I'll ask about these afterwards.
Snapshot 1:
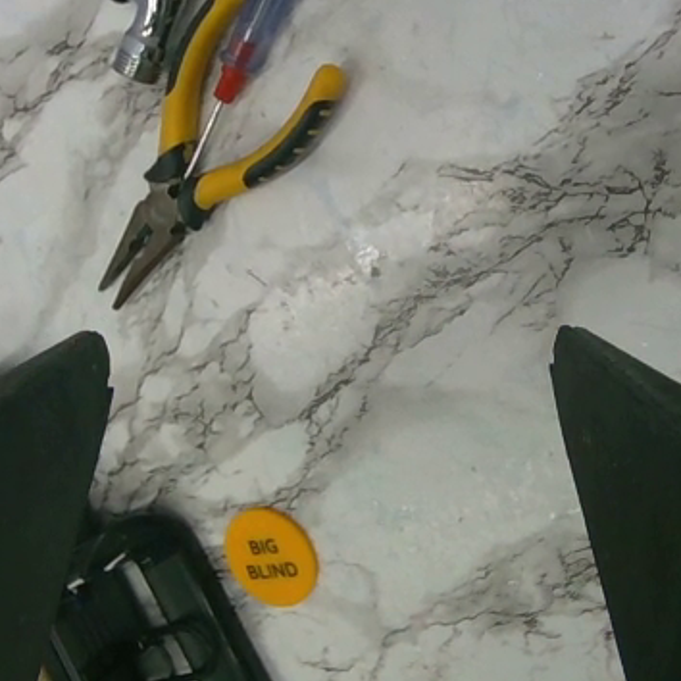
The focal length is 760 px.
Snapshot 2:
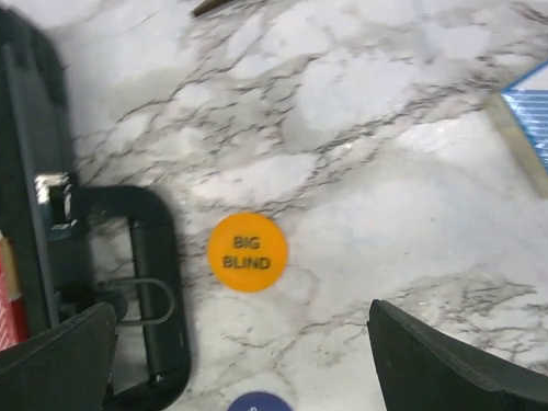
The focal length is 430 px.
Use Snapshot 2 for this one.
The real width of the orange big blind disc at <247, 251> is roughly 5.0 cm.
